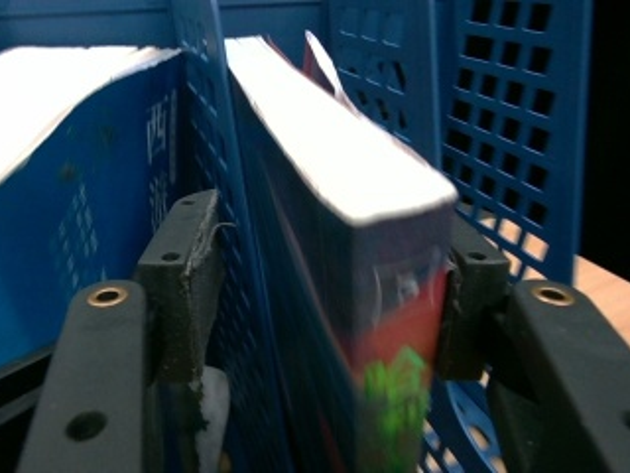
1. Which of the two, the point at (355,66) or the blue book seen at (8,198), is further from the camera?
I'd go with the point at (355,66).
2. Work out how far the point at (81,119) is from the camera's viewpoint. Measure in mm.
95 millimeters.
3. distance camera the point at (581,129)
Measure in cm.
The camera is 21.1 centimeters from the point at (581,129).
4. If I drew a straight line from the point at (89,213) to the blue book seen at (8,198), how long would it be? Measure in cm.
My estimate is 3.9 centimeters.
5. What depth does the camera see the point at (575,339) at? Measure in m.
0.064 meters, roughly.
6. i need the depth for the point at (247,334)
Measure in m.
That's 0.185 meters.
